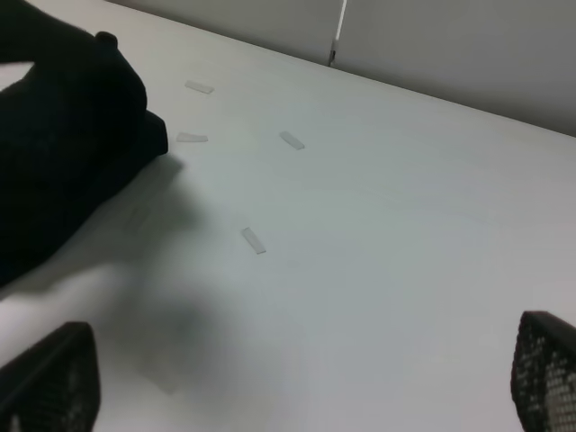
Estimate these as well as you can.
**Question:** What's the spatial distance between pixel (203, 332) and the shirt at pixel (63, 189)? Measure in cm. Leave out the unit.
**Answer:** 14.9

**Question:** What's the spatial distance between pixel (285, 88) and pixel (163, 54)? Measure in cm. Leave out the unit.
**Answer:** 15.6

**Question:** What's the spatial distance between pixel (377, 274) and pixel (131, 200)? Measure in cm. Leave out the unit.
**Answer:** 22.6

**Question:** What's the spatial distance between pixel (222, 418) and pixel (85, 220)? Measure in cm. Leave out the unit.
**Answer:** 20.0

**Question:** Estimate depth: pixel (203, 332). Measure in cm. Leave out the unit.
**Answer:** 40.6

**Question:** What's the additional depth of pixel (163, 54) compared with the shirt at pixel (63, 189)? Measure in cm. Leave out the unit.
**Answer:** 26.2

